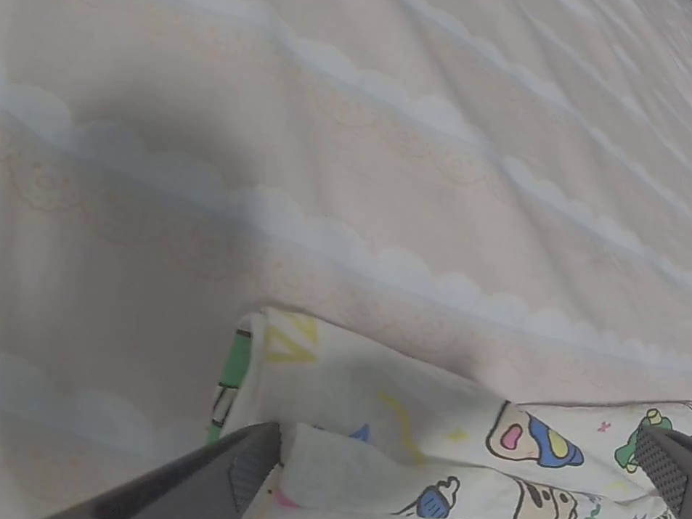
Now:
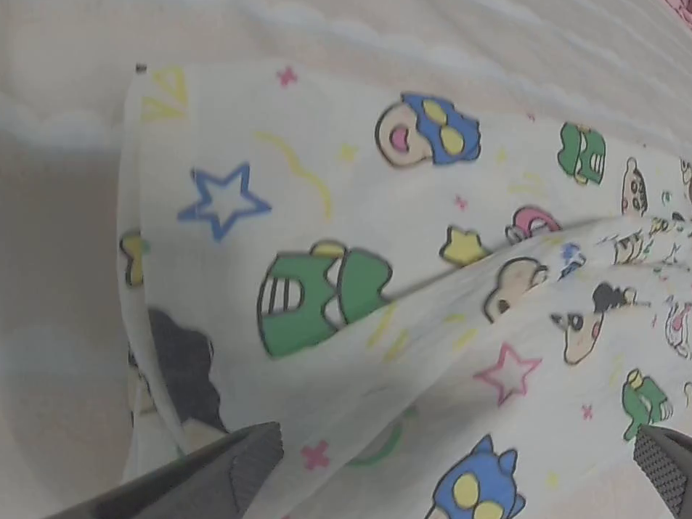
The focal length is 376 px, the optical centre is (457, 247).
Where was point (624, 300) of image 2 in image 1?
out of view
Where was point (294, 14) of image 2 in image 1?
[395, 267]
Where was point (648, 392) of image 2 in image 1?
out of view
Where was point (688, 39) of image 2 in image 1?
out of view
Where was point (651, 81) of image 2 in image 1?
out of view
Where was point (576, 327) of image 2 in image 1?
out of view
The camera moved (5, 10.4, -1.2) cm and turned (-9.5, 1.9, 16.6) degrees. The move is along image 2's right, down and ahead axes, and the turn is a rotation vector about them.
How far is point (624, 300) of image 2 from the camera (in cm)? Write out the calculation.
In image 1: out of view, so can't triangulate
Estimated depth ~ 18.5 cm
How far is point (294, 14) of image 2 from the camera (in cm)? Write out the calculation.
In image 1: (395, 267)
Lens distortion: too large to triangulate
Estimated depth ~ 15.6 cm
